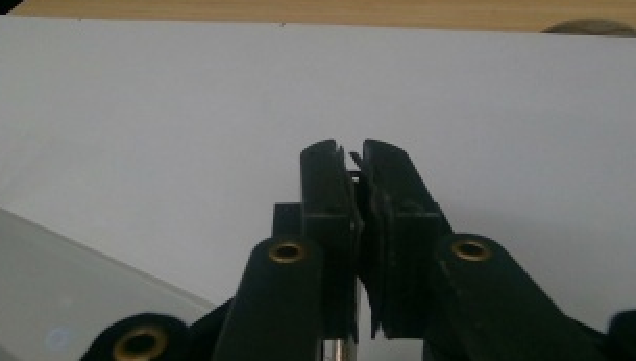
(1) Need depth of point (553,199) from the camera. No need to be exact.
Solution: 15 centimetres.
(2) does the camera sit more than 10 centimetres from point (255,278)
Answer yes or no.
Solution: No.
(3) Judging from the image, how far is point (15,226) from point (63,215)? No need to be exact.
Solution: 3 centimetres.
(4) Find the distance between point (255,278) and point (167,295). No need to be exact.
Solution: 11 centimetres.
(5) Work out how far point (553,199) is from point (547,71). No need to be exact.
Solution: 6 centimetres.
(6) Given point (119,188) and point (167,295), return the one closer to the camera.
Solution: Point (167,295).
